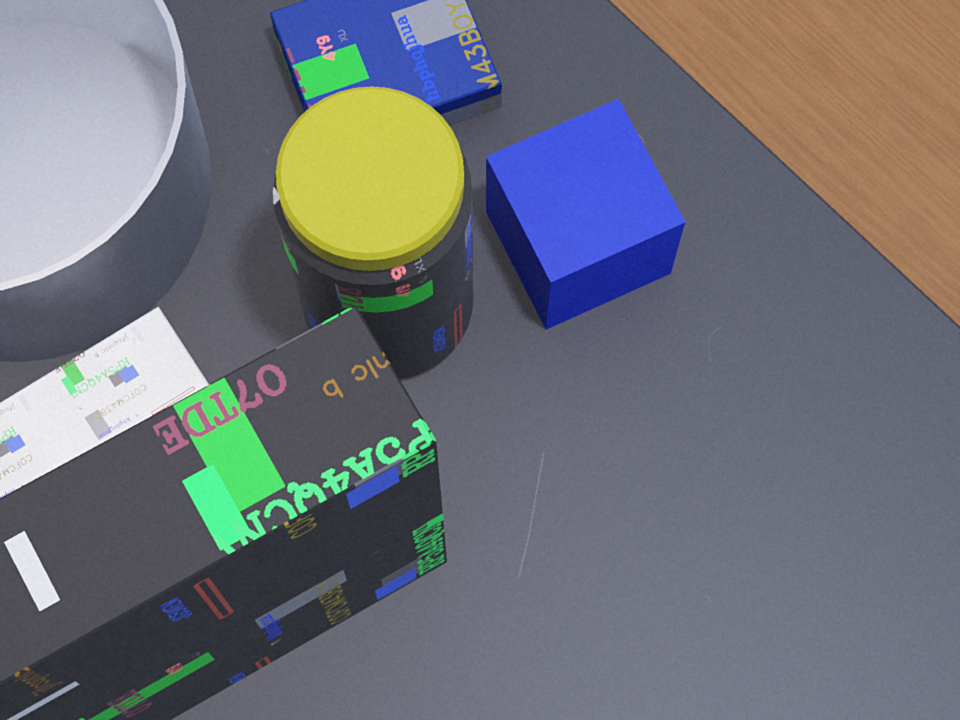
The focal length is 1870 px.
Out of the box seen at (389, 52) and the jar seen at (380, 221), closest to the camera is the jar.
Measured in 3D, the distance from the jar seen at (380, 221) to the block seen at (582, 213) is twelve centimetres.
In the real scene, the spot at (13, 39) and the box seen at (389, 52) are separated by seventeen centimetres, point to point.
